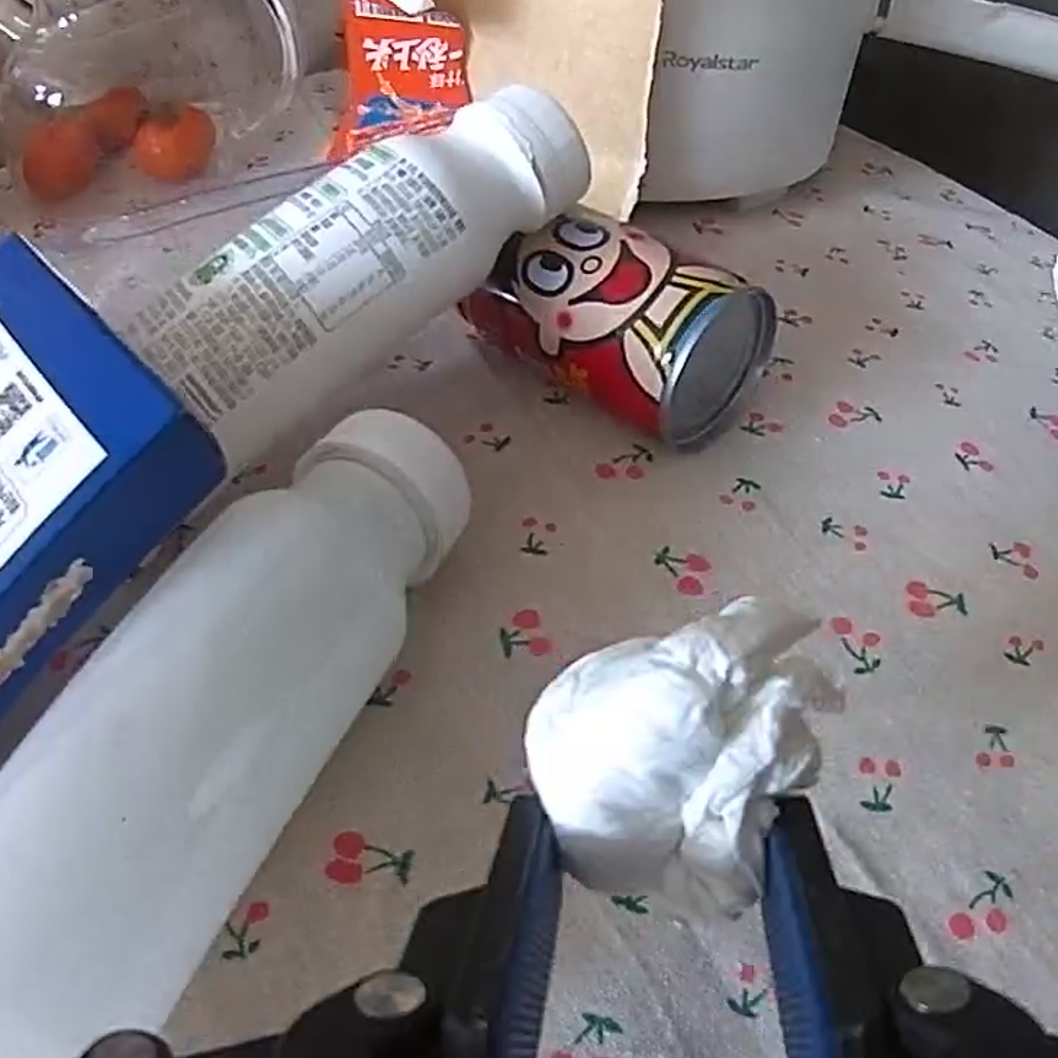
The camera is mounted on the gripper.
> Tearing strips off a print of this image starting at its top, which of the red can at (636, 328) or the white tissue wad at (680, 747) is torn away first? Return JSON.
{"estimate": "the red can"}
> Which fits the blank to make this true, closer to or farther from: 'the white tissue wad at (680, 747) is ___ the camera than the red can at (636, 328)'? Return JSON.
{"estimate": "closer to"}
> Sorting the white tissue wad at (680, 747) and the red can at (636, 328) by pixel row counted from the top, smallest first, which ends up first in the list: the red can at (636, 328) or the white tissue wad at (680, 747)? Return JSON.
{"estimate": "the red can"}
